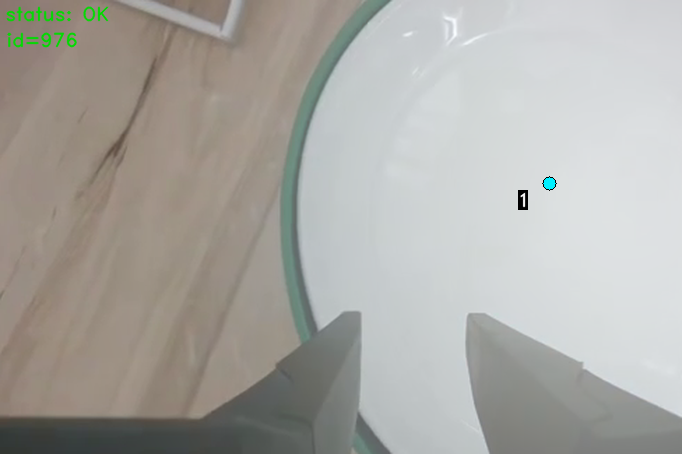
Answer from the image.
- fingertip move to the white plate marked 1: 2.9 inches to the right, 0.6 inches up, 4.5 inches forward.
